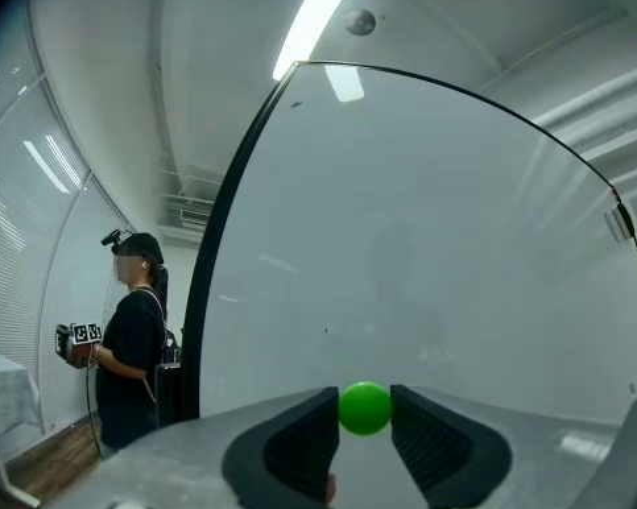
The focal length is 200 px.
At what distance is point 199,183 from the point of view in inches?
126.55

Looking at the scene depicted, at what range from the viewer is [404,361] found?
0.144m

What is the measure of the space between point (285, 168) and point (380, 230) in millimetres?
132

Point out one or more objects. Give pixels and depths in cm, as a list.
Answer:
- little green magnet (364,406): 8.3 cm

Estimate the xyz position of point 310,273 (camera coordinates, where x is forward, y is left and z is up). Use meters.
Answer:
(0.182, 0.007, -0.017)

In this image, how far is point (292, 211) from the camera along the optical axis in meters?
0.207

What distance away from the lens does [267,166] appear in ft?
0.764

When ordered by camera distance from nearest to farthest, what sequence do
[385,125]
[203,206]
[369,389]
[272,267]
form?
[369,389] < [272,267] < [385,125] < [203,206]

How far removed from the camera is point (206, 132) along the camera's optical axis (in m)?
2.302

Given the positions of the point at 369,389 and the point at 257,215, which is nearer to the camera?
the point at 369,389

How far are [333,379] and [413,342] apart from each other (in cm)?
7.8

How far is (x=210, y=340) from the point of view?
0.536 feet

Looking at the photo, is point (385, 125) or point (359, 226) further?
point (385, 125)

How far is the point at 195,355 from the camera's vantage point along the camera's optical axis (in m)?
0.156

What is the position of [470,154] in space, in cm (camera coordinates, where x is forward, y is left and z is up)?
(23.5, -21.8, 16.0)

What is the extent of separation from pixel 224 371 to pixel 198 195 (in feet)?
13.645

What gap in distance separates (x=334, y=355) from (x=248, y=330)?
0.078m

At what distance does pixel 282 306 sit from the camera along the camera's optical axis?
17.3 centimetres
